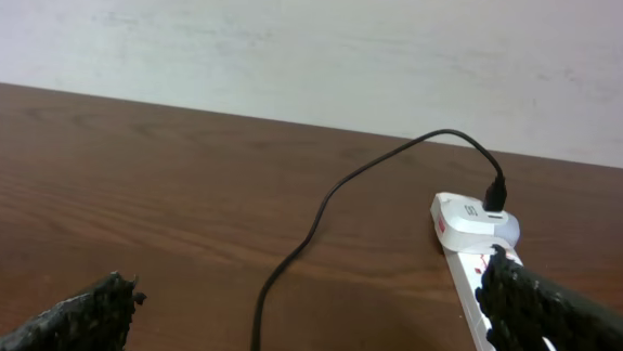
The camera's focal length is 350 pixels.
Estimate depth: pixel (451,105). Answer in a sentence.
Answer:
Seen from the camera, pixel (451,105) lies at a depth of 57.0 centimetres.
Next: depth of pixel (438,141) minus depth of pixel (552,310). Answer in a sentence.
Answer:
Measured from the camera, pixel (438,141) sits behind pixel (552,310) by 53.2 centimetres.
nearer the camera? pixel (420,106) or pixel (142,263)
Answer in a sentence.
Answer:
Of pixel (142,263) and pixel (420,106), the one nearer the lens is pixel (142,263).
